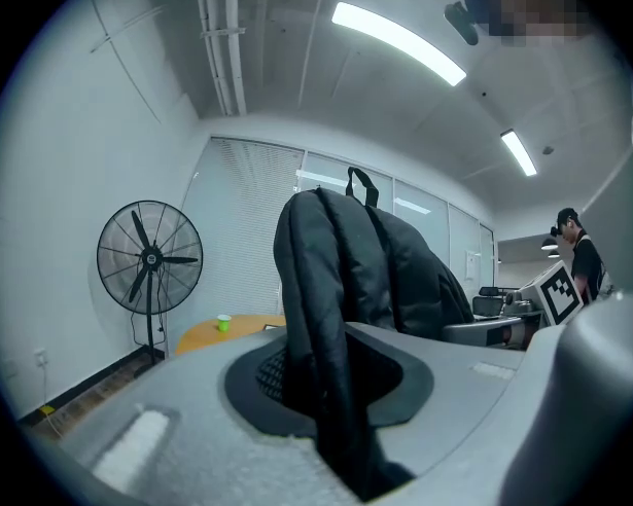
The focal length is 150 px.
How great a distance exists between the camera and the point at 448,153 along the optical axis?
1.940m

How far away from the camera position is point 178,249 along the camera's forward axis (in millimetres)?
928

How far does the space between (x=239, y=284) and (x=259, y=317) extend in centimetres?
34.8

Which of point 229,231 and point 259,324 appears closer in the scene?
point 259,324

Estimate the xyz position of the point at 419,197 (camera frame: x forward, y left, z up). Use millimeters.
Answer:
(1733, -1346, 720)

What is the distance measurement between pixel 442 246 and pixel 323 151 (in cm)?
193.4

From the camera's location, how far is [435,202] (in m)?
1.797

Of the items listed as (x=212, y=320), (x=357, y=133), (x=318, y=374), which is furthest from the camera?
(x=357, y=133)

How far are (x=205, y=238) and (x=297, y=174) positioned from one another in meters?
1.050

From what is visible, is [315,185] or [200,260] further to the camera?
[315,185]

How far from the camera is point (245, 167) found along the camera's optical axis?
4.329 ft

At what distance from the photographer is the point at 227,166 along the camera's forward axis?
1284mm

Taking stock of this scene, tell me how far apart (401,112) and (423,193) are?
1312mm

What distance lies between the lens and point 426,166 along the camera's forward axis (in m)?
1.795

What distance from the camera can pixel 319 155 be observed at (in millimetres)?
1479

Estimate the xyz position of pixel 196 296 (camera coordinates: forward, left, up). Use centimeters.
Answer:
(115.3, 105.7, -38.9)

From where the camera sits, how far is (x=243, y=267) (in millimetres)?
1262

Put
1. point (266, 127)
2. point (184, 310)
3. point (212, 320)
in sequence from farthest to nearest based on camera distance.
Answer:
point (266, 127)
point (184, 310)
point (212, 320)

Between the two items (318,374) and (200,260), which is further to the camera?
(200,260)

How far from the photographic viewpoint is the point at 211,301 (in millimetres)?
1178

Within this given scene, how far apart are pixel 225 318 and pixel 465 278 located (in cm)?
300.7

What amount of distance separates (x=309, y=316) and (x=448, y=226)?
2.612 metres

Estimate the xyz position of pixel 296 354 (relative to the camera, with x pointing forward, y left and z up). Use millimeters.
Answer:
(79, 11, -57)
